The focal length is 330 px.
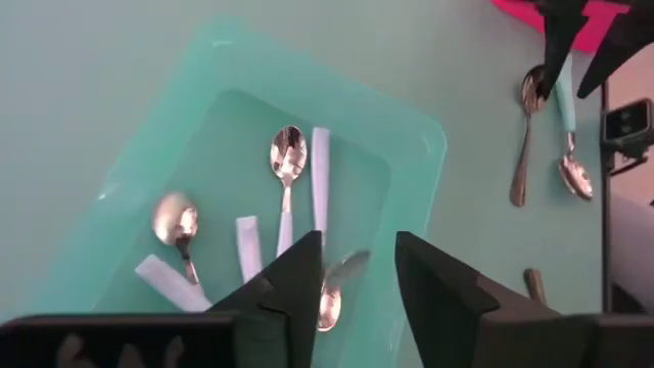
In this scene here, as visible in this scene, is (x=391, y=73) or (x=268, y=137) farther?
(x=391, y=73)

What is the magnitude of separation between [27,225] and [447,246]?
314 mm

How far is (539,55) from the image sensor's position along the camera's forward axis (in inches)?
15.91

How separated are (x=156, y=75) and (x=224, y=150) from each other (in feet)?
0.270

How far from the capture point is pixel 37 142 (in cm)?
22.7

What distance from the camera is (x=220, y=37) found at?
22.7 cm

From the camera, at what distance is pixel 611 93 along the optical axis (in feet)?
1.381

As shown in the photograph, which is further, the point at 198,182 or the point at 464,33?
the point at 464,33

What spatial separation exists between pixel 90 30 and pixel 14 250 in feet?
0.564

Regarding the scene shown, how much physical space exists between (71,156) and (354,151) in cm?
21.4

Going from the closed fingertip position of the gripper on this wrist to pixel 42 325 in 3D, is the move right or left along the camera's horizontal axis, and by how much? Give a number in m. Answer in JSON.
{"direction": "left", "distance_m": 0.041}

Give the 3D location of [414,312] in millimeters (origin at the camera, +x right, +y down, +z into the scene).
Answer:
(22, 33, 88)

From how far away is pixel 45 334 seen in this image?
0.035 m

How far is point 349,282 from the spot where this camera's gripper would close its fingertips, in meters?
0.163

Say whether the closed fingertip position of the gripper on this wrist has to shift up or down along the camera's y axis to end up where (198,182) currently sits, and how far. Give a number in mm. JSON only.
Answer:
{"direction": "up", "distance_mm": 23}

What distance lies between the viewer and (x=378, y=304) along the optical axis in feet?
0.870

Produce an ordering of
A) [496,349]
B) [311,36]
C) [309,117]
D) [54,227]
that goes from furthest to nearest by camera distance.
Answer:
[311,36] → [309,117] → [54,227] → [496,349]

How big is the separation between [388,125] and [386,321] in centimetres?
15.7

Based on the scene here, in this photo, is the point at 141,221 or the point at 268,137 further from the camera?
the point at 268,137

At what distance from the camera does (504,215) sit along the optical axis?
0.323 metres

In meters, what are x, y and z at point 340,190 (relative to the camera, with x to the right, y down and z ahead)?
(0.009, 0.003, 0.282)

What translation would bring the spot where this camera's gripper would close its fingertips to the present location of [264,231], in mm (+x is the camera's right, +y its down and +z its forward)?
(-60, 15, 144)

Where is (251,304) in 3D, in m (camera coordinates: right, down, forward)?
(-0.014, 0.021, 0.061)

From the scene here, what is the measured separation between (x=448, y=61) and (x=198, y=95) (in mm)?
259

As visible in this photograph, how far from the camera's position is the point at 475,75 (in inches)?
14.34

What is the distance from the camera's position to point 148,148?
0.809 feet

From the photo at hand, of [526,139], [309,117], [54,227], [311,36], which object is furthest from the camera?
[526,139]
